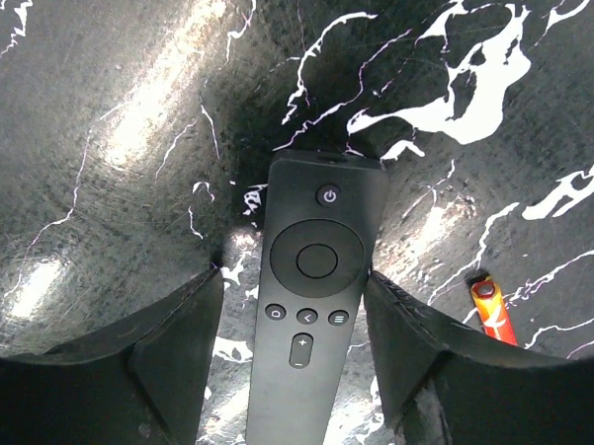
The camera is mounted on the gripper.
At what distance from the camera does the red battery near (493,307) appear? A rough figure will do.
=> 15 cm.
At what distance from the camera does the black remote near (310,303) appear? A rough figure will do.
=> 14 cm.
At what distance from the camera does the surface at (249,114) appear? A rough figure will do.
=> 12 cm.
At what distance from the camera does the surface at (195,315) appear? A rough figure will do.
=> 11 cm.
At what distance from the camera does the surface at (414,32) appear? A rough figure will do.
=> 11 cm.
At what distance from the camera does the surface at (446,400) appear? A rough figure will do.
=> 7 cm.
